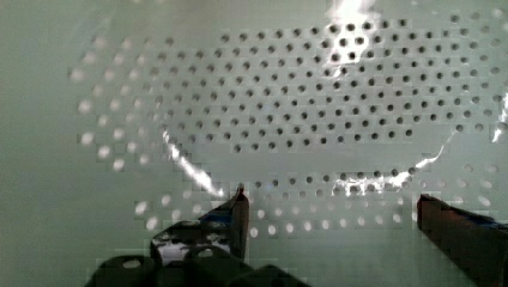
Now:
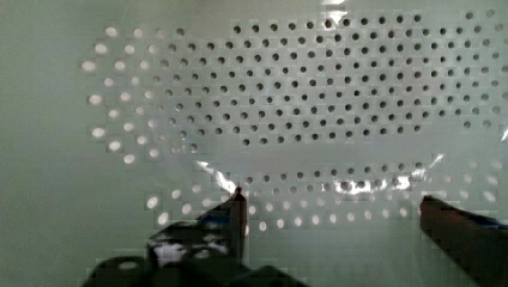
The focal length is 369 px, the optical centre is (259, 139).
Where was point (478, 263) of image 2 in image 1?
on the gripper
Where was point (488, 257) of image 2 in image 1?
on the gripper
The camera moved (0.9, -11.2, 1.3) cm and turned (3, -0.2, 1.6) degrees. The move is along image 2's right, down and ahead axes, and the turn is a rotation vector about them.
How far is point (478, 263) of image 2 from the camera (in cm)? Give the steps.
Match in image 1: it moves with the camera, so can't triangulate
Depth by eye: about 12.7 cm
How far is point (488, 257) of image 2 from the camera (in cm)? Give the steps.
Match in image 1: it moves with the camera, so can't triangulate
Depth by eye: about 12.2 cm
